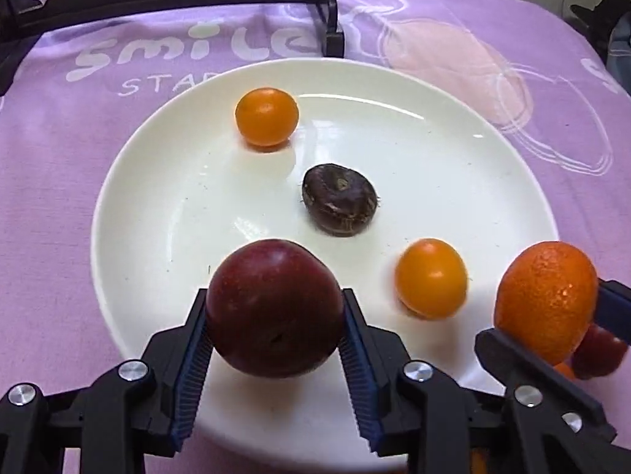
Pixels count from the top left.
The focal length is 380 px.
With respect to the picture, does the dark red plum at pixel <274, 308> head down or up to reach the dark brown fruit at pixel <340, 199>?
Answer:
Up.
Would a person carrying the white plate at pixel <170, 196> over to the dark red plum at pixel <274, 308> have to move it toward the right or the left side of the photo?
Answer:
Right.
vertically in the picture, does the white plate at pixel <170, 196> go down or up to reach the dark red plum at pixel <274, 308>?
Answer:
Down.
Is the dark red plum at pixel <274, 308> too wide to fit in the gripper, which opens to 0.08 m?
Answer:
No.
Seen from the wrist camera, is moving the white plate at pixel <170, 196> toward the dark brown fruit at pixel <340, 199> a move to the right or to the left?
Answer:
Right.
The dark brown fruit at pixel <340, 199> is where the dark red plum at pixel <274, 308> needs to go. Does it have to move closer to the camera or farther from the camera?
Answer:
Farther.
hey, quick one: if someone slid the dark red plum at pixel <274, 308> over to the white plate at pixel <170, 196>, would it be getting closer to the camera or farther from it?
Answer:
Farther.
With fingers that open to 0.018 m, is the dark brown fruit at pixel <340, 199> too wide for the gripper to close around it?
Answer:
Yes.
